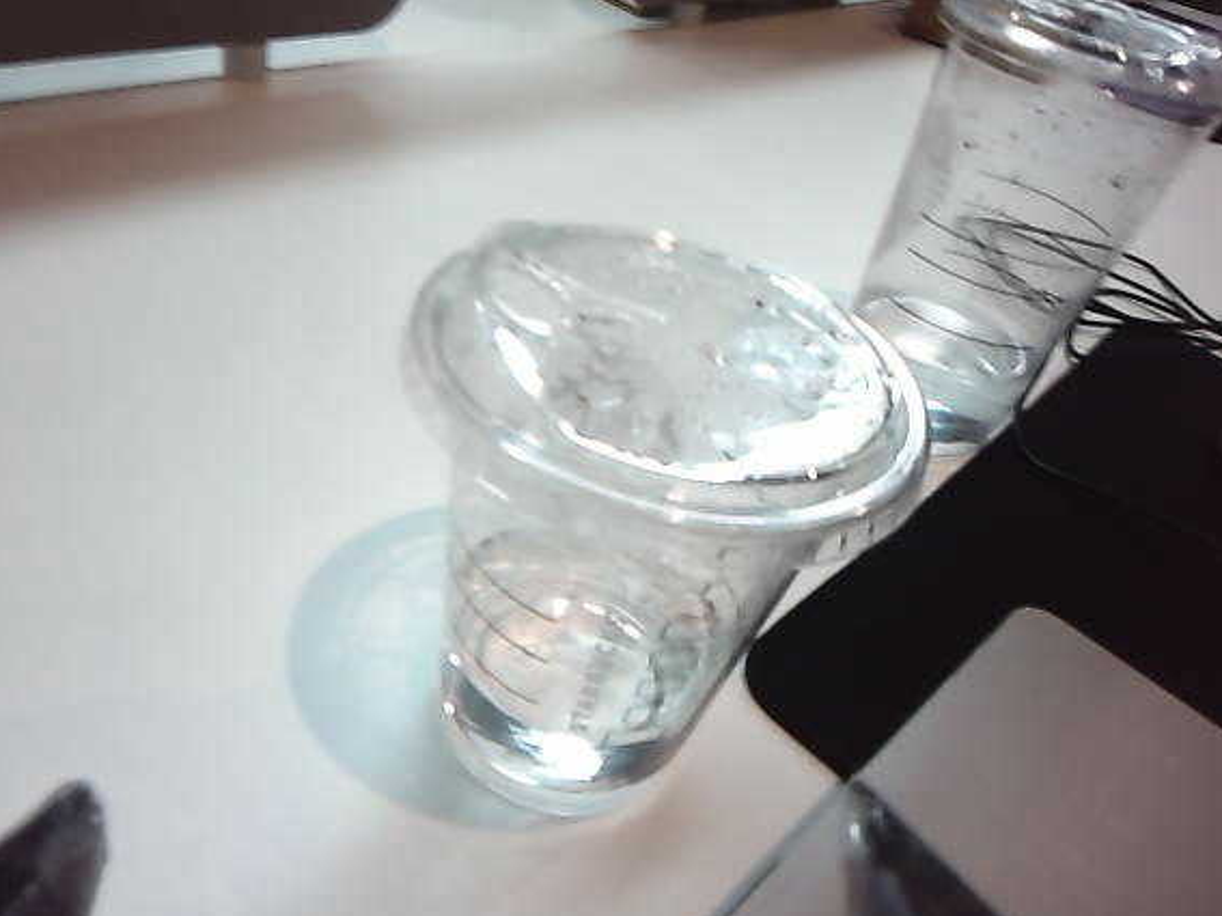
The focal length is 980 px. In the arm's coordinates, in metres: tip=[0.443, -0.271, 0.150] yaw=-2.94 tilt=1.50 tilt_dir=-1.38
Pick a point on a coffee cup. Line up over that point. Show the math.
Coffee cup: at (656, 518)
Where the gripper would land: below the picture
Error right in the picture ≈ 0.025 m
Error up in the picture ≈ 0.061 m
Picture right, in the arm's axes = (cos(yaw), sin(yaw)) = (cos(-2.94), sin(-2.94)) = (-0.980, -0.200)
Picture up, in the arm's axes = (-sin(yaw), cos(yaw)) = (0.200, -0.980)
Move = error right × picture right + error up × picture up = 0.025 × (-0.980, -0.200) + 0.061 × (0.200, -0.980) = (-0.012, -0.065) m
New position = tip + move = (0.443, -0.271) + (-0.012, -0.065) = (0.431, -0.336) m
Length of the move = √((-0.012)² + (-0.065)²) = 0.066 m
Lined up already (within 0.02 m)? 0.066 ≥ 0.02, so no
